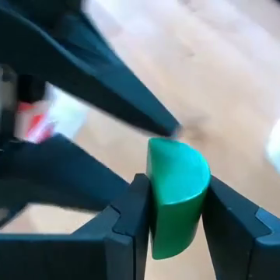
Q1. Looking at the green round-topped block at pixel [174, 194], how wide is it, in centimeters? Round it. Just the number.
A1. 2

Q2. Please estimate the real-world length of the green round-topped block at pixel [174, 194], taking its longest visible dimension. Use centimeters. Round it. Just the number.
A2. 4

